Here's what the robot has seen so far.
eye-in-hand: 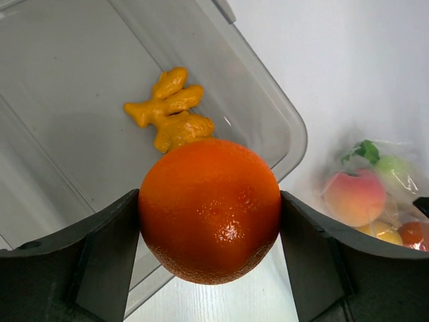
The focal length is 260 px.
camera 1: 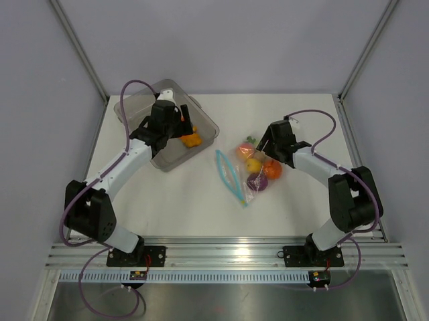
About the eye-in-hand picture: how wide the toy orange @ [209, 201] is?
Roughly 2.6 in.

